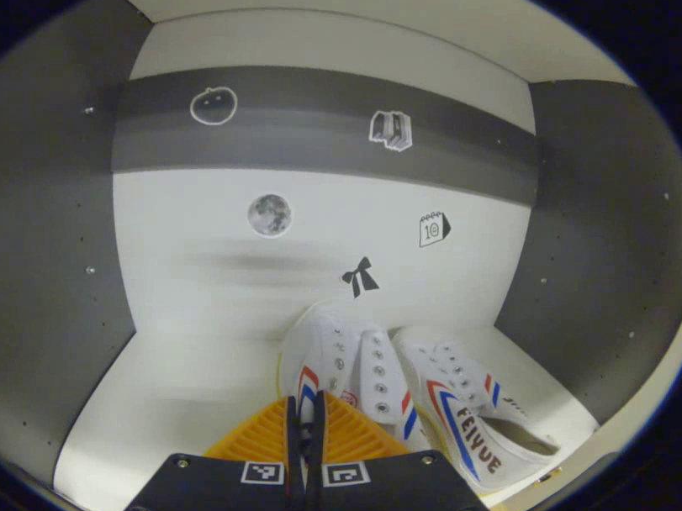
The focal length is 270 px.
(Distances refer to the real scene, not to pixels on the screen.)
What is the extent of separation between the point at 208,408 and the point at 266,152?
26.7 centimetres

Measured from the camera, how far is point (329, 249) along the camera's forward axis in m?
0.26

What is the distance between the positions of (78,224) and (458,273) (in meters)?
0.42

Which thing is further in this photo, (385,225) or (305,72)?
(385,225)

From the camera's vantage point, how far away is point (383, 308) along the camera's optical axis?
1.012 feet

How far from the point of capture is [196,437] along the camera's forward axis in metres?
0.14

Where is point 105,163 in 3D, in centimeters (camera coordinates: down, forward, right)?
(-10.9, 17.5, -23.0)

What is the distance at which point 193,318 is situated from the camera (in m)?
0.27

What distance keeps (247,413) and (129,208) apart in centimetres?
25.3

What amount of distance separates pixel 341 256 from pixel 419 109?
0.625 ft

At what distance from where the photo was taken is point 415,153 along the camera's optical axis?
0.791ft

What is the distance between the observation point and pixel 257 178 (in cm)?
22.4

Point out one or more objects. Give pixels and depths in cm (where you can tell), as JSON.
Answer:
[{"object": "white sneaker", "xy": [338, 364]}, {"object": "white shelf", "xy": [171, 403], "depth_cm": 17.2}]

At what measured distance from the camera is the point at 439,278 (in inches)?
12.16

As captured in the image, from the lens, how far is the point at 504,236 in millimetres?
306

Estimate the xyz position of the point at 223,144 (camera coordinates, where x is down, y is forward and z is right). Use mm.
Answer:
(-114, 204, -101)

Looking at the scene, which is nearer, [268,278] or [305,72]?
[305,72]
